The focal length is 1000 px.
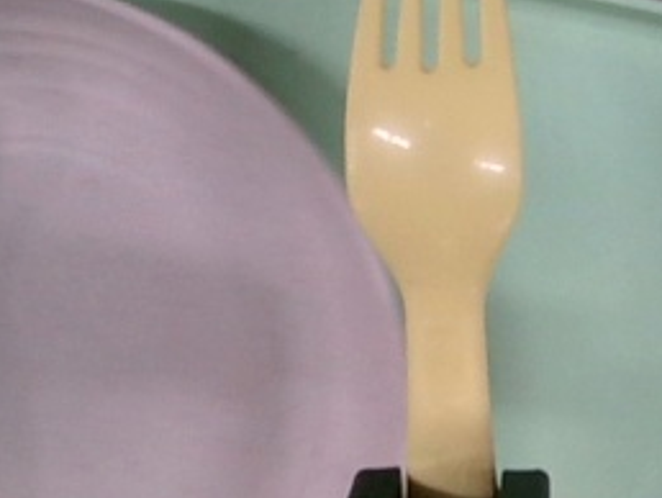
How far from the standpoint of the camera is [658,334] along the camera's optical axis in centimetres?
23.8

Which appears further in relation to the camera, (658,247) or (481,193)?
(658,247)

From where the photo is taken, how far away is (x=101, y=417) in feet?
0.886

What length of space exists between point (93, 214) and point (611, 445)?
0.461 ft

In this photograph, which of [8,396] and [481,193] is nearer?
[481,193]

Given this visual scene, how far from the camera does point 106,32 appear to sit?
24.1 cm

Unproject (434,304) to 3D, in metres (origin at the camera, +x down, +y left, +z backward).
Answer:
(0.008, -0.016, -0.149)

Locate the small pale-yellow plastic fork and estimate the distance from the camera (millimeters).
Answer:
[432, 209], 146 millimeters

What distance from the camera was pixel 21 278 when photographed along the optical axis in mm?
265

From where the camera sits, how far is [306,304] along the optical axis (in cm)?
25.2

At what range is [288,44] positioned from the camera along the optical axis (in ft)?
0.787

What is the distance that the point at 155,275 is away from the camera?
0.258m

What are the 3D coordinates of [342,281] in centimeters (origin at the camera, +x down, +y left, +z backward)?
(0.8, -0.3, -24.9)

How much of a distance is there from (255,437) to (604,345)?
0.091m

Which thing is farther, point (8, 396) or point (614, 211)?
point (8, 396)

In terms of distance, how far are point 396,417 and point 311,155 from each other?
0.227 ft

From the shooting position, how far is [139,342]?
26.3cm

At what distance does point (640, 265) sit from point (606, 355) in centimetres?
2.4
